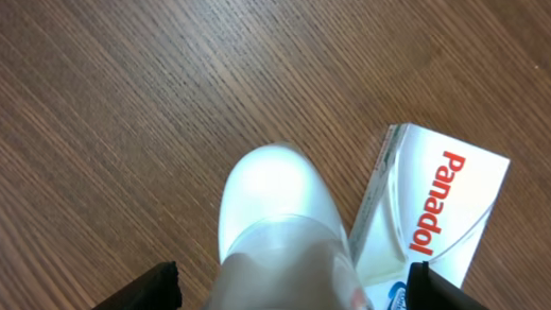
point x=47, y=46 distance from viewpoint (metres) ... 0.180
point x=47, y=46 → point x=547, y=121 length (metres) ... 0.260
camera-to-point x=189, y=188 distance (metres) ... 0.179
